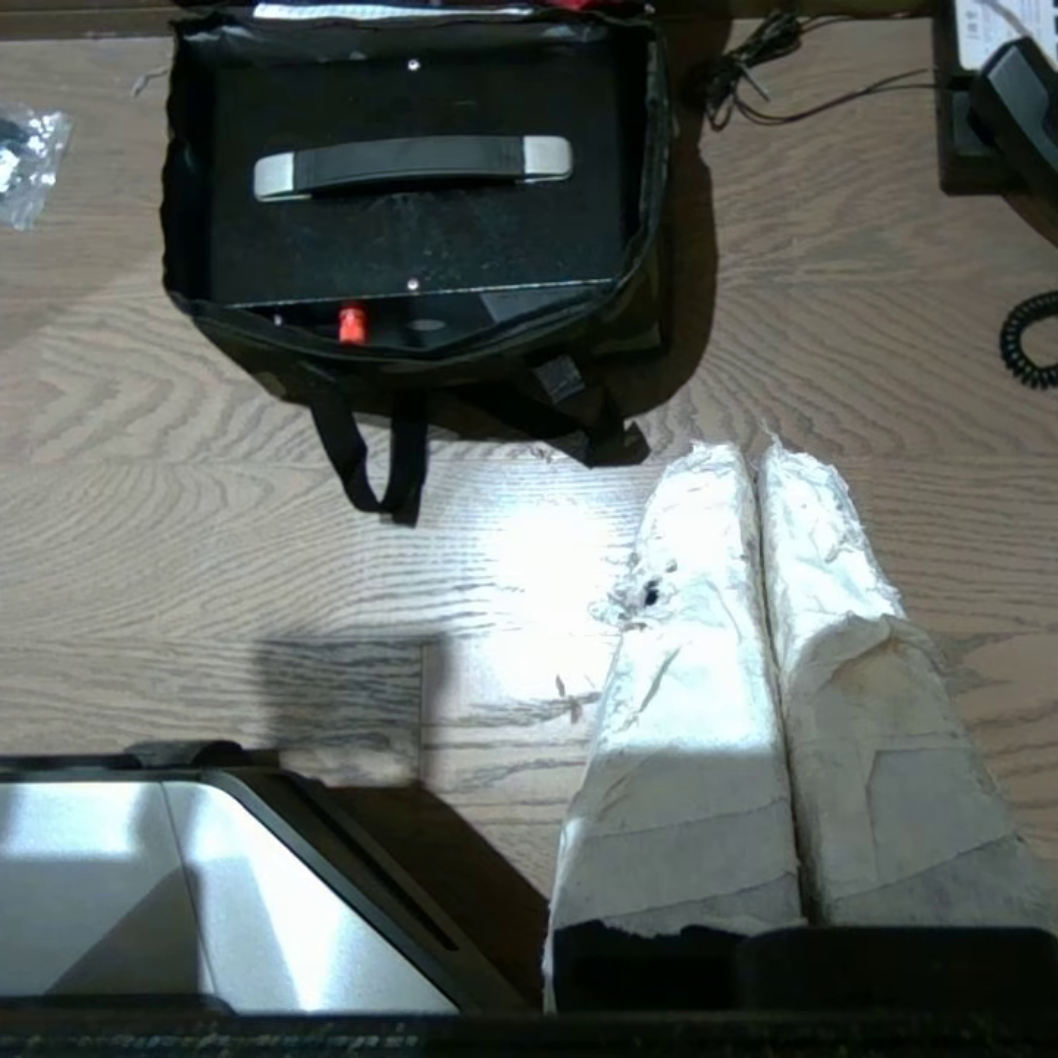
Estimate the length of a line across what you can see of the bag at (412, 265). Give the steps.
Physical span: about 30.6 cm
Opposite edges: (165, 265), (666, 265)
Apparent span = 666 - 165 = 501 px
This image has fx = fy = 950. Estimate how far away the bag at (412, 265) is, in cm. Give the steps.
Distance from the camera = focal length * physical span / apparent span = 950 * 30.6 / 501 = 58.0 cm
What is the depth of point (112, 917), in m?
0.42
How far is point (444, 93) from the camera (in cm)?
60.2
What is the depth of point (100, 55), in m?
0.78
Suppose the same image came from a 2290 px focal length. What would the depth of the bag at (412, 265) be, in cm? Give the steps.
Distance from the camera = focal length * physical span / apparent span = 2290 * 30.6 / 501 = 139.9 cm
